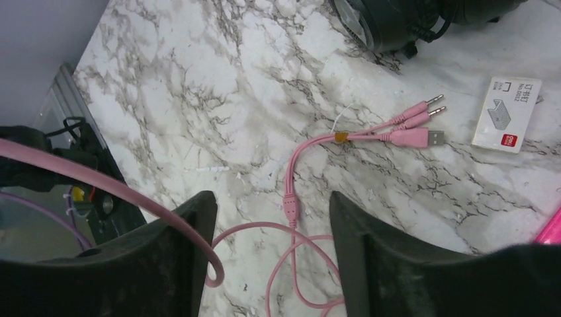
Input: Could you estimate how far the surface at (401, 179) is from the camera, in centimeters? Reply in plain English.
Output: The distance from the camera to the surface at (401, 179) is 26 cm.
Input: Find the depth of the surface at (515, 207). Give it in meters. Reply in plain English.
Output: In this image, the depth of the surface at (515, 207) is roughly 0.22 m.
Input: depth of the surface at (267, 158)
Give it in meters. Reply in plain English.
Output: From the lens, the surface at (267, 158) is about 0.34 m away.
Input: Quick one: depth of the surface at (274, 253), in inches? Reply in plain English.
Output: The surface at (274, 253) has a depth from the camera of 13 in.
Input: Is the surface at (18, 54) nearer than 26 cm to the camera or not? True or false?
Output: False.
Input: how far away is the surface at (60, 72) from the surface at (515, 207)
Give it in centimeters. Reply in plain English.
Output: The segment joining the surface at (515, 207) and the surface at (60, 72) has a length of 83 cm.
